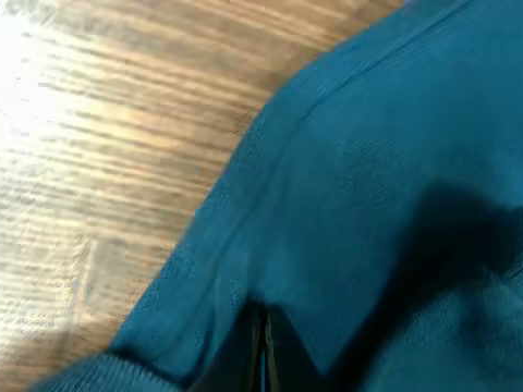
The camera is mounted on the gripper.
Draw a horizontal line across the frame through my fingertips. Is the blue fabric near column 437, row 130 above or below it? The blue fabric near column 437, row 130 appears above the fingertips in the frame.
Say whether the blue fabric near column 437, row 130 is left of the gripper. No.
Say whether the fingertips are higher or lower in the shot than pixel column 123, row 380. The fingertips are higher in the shot.
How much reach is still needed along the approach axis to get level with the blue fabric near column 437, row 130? The blue fabric near column 437, row 130: 30 millimeters.
